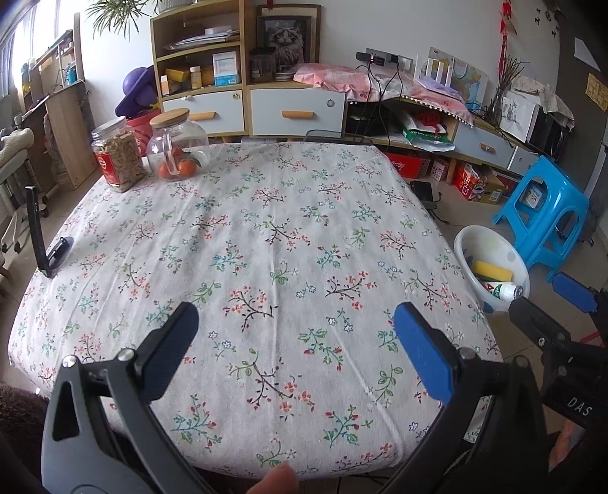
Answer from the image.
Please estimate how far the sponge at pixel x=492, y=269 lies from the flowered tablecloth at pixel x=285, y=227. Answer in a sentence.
My estimate is 39.4 centimetres.
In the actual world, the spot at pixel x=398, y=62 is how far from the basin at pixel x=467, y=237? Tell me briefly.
Just about 94.9 centimetres.
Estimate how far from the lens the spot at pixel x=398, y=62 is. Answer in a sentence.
It's roughly 79.3 centimetres from the lens.
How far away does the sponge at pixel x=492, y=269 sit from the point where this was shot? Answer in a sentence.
The sponge at pixel x=492, y=269 sits about 32.2 centimetres away.
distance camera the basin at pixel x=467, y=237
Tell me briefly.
36.5 centimetres.
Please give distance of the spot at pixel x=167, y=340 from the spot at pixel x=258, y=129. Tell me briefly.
Around 94.4 centimetres, point to point.
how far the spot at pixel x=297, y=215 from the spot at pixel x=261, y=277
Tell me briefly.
roughly 12.1 centimetres
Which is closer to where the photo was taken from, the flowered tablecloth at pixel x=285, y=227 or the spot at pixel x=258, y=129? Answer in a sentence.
The flowered tablecloth at pixel x=285, y=227 is nearer.
